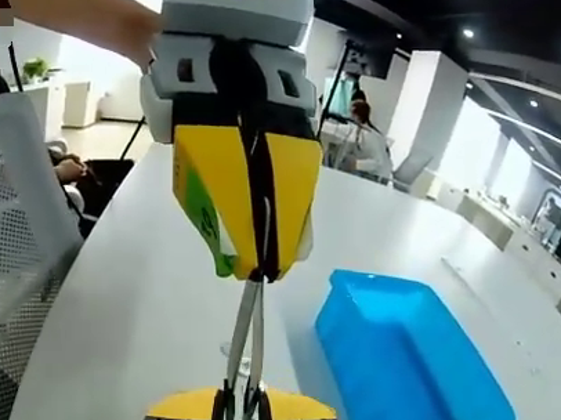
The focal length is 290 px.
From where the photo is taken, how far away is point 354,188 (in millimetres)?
754

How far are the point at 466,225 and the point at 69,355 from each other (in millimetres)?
1208

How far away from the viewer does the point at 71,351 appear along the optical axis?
0.436ft

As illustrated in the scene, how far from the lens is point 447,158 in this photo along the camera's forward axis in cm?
420.0

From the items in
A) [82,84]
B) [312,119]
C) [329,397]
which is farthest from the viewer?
[82,84]

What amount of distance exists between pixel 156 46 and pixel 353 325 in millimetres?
204

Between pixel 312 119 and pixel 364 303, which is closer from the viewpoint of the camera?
pixel 312 119

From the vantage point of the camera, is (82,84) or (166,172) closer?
(166,172)

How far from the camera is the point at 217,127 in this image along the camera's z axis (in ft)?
0.302

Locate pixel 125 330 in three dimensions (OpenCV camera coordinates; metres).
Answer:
(-0.105, 0.080, 0.166)

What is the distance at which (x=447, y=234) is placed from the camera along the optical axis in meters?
0.711

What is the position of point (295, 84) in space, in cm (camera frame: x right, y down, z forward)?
(0.8, -5.9, 12.8)

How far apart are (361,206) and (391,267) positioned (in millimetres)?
244

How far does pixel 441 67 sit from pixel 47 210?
4.704 meters

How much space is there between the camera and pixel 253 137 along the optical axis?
104 mm

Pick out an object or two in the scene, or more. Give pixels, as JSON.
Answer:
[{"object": "tweezers", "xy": [239, 337]}]

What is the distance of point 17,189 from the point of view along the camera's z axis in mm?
163

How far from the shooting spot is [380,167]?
223.9 centimetres
